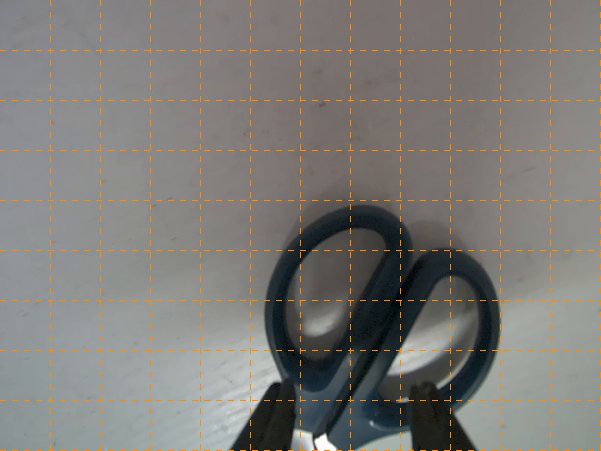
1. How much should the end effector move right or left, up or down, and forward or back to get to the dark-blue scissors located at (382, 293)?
0.011 m right, 0.016 m up and 0.021 m forward.
